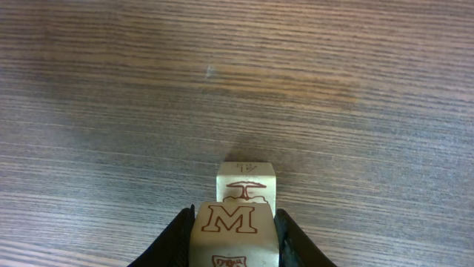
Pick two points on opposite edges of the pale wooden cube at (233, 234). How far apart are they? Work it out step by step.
Actual size: about 2.8 cm
Opposite edges: (191, 234), (276, 234)
Apparent size = 276 - 191 = 85 px
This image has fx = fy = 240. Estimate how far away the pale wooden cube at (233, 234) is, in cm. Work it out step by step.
Distance = focal length * actual size / apparent size = 240 * 2.8 / 85 = 7.9 cm
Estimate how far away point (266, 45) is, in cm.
14.1
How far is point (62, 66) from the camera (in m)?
0.150
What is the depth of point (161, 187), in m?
0.156
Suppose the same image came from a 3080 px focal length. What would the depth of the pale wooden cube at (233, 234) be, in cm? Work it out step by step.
Distance = focal length * actual size / apparent size = 3080 * 2.8 / 85 = 101.5 cm
